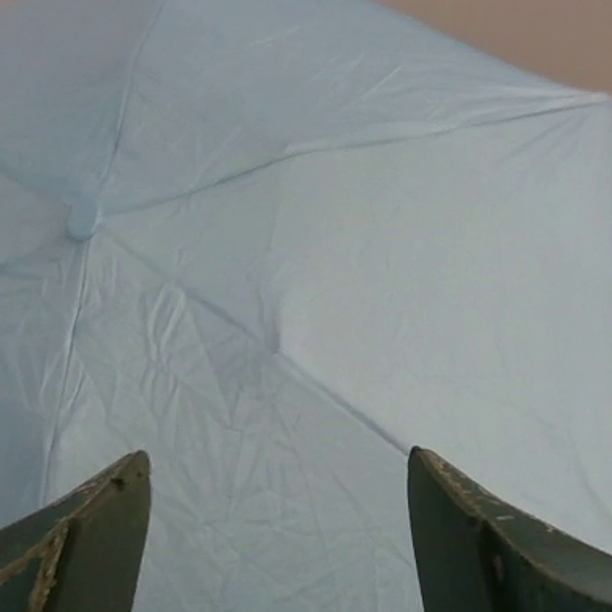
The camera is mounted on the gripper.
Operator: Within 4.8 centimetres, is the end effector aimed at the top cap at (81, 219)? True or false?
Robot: False
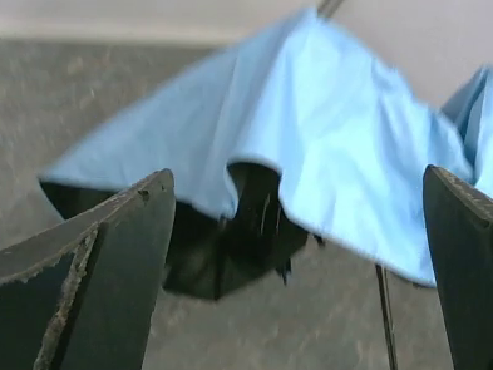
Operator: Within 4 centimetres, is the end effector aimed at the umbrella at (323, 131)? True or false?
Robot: False
